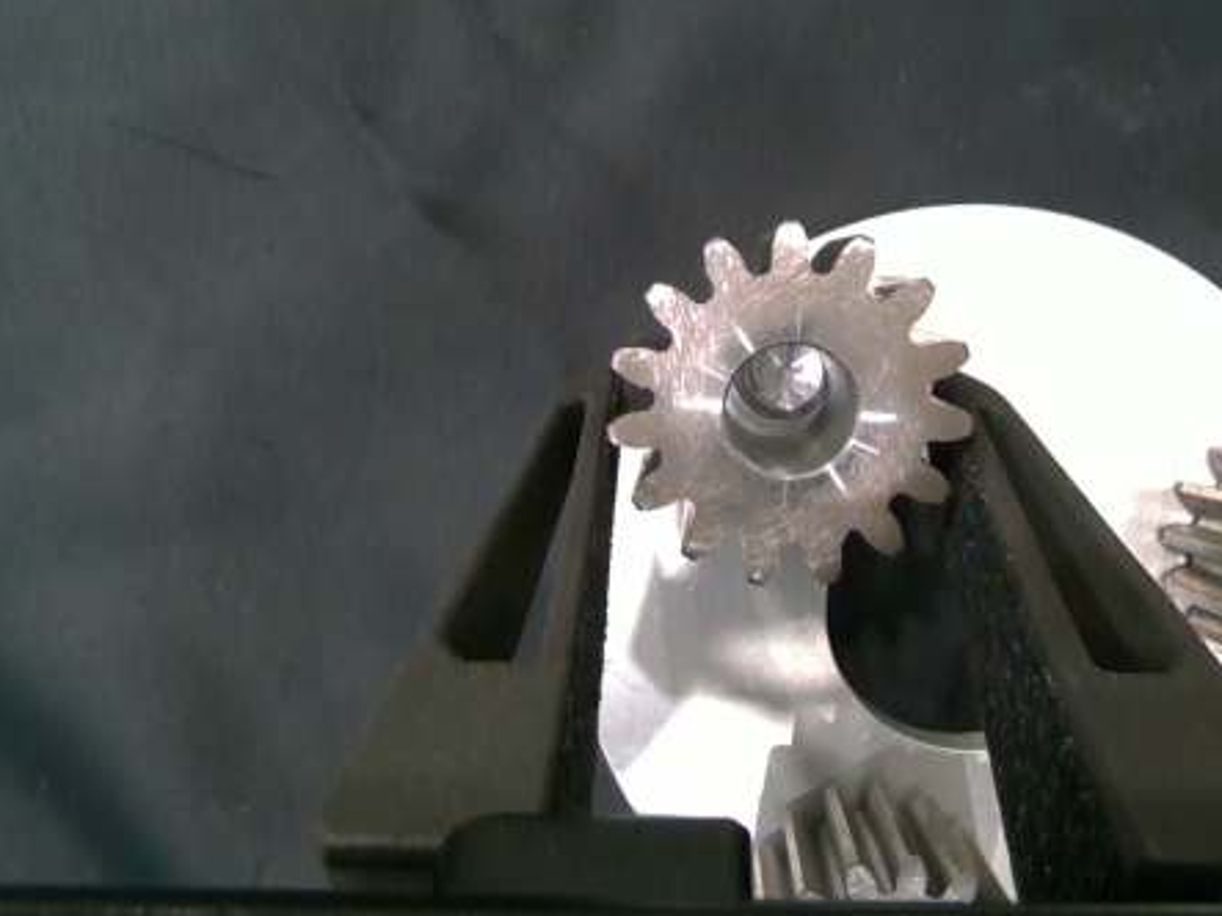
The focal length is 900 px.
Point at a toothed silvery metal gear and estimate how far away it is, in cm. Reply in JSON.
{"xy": [793, 420], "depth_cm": 11.4}
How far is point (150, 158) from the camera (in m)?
0.16
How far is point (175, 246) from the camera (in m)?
0.16
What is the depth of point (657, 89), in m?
0.16
